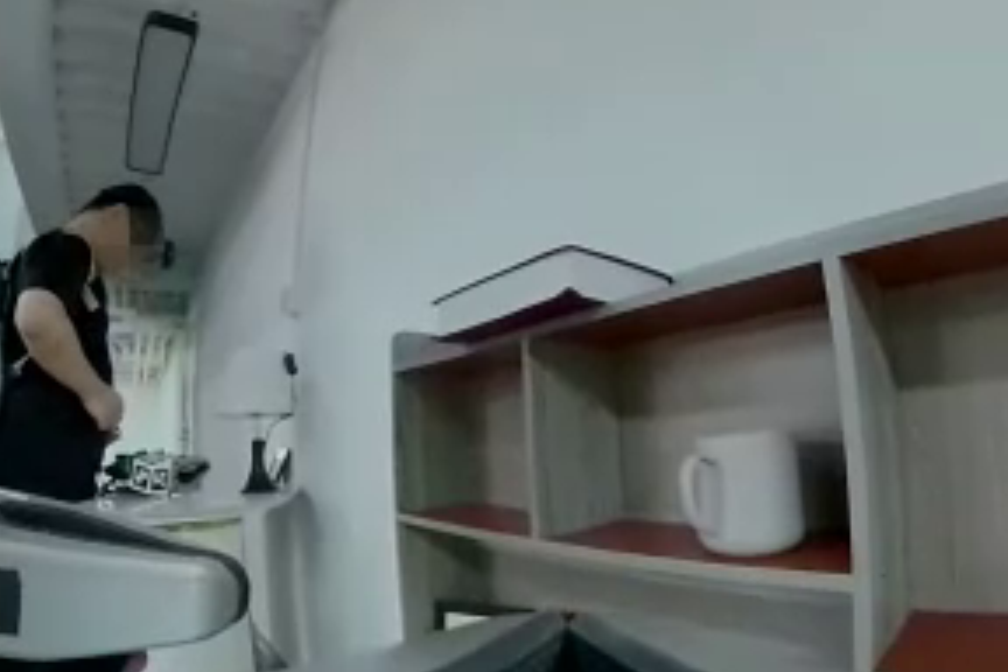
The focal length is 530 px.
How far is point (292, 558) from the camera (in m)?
1.485
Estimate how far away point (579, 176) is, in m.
0.674
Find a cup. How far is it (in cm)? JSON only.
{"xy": [740, 498], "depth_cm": 37.3}
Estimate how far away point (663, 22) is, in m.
0.589
